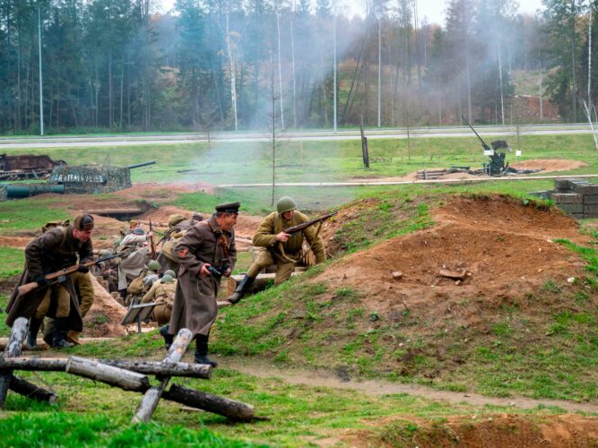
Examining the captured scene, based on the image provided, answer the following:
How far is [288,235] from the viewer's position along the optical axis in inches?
526

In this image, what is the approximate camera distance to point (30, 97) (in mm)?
69375

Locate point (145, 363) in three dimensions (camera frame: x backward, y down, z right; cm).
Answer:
(-776, 122, -134)

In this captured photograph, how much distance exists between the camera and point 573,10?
236 feet

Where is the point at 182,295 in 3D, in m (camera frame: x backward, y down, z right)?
(-10.70, 0.86, -1.41)

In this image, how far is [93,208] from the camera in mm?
31462

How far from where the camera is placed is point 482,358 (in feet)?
34.9

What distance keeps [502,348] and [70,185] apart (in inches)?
1071

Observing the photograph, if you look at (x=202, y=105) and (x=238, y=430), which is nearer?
(x=238, y=430)

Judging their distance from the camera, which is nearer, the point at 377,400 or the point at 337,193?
the point at 377,400

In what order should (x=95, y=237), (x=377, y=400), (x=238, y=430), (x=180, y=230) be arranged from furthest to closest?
(x=95, y=237), (x=180, y=230), (x=377, y=400), (x=238, y=430)

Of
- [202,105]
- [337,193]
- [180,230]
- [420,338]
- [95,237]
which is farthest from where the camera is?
[202,105]

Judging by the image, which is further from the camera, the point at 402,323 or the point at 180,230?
the point at 180,230

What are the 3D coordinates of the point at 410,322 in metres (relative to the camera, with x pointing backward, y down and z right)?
(-11.47, 1.28, 1.45)

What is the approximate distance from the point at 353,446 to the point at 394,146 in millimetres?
44865

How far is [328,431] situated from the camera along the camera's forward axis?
7459mm

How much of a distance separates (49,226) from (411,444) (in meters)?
7.05

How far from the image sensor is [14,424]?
7.02m

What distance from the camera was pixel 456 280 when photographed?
12.4m

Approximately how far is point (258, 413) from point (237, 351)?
3372 millimetres

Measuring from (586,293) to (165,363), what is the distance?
641cm

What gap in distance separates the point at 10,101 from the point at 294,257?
58612 mm

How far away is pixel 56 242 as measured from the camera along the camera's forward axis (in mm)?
11773
